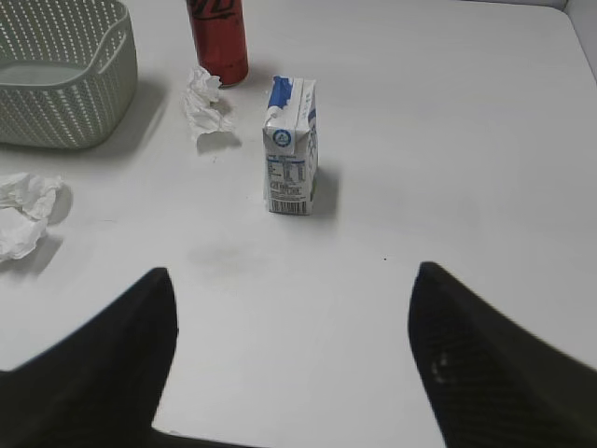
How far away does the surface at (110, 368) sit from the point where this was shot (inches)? About 3.2 inches
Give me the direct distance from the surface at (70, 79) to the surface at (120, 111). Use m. About 0.087 metres
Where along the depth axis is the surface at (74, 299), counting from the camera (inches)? About 14.0 inches
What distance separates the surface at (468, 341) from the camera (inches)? About 3.4 inches
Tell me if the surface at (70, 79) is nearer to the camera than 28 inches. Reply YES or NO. YES
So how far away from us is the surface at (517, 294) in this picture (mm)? About 354 millimetres
